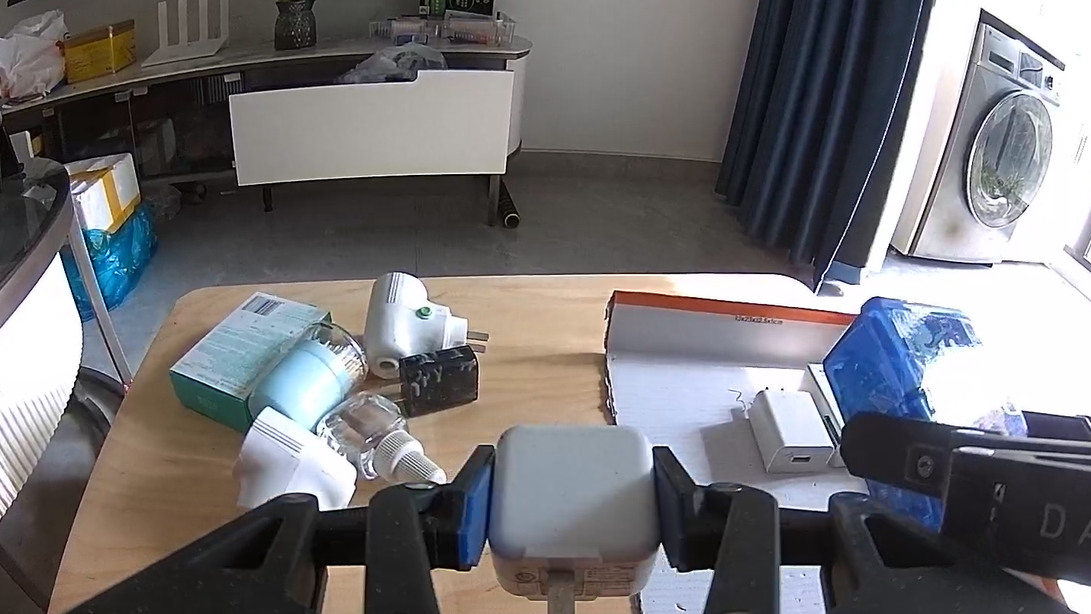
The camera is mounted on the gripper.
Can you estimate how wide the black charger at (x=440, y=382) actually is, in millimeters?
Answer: Around 46 millimeters, I'd say.
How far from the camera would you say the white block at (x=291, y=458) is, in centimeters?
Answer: Roughly 23.0 centimeters.
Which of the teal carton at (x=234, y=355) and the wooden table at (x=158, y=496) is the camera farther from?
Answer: Farther: the teal carton
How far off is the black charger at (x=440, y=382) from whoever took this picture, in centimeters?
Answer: Maybe 32.0 centimeters.
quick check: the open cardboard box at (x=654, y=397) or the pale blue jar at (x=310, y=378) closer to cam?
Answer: Should be the pale blue jar.
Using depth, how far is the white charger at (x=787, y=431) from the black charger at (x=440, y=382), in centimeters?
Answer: Somewhere around 20.2 centimeters.
